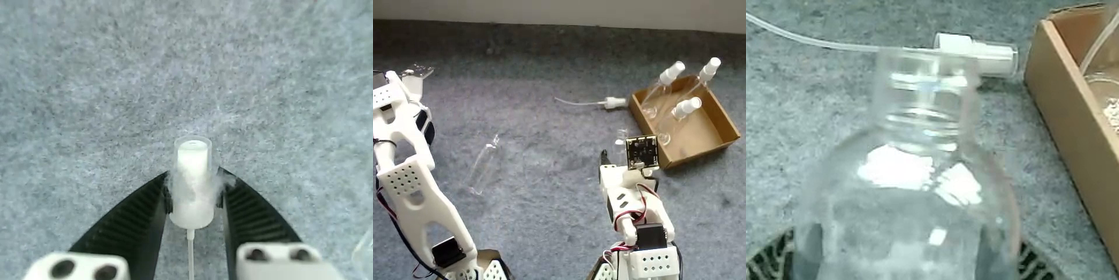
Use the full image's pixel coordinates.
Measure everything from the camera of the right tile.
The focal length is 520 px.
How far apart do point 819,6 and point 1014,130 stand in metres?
0.135

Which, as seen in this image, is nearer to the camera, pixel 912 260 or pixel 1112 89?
pixel 912 260

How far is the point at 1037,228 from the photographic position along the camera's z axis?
232 mm

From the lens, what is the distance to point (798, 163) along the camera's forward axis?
0.237 metres

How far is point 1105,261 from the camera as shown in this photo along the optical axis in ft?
0.746

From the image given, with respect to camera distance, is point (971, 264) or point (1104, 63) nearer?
point (971, 264)

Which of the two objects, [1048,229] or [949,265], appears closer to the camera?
[949,265]

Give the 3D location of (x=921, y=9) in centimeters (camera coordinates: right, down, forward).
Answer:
(-0.7, -7.7, 30.6)

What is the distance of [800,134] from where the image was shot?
247 millimetres

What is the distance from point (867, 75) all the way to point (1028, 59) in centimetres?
8.3

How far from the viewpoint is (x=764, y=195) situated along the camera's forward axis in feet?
0.740

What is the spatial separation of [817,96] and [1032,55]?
109 mm

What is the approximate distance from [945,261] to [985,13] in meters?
0.218

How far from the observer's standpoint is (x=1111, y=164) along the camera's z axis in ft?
0.702

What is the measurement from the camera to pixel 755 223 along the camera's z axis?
8.57 inches

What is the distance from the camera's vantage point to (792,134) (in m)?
0.246

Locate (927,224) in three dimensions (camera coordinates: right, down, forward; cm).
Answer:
(-0.1, 1.9, 11.9)

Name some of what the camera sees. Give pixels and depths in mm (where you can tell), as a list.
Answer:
- clear open-necked bottle [902, 206]
- box wall [1097, 172]: 225 mm
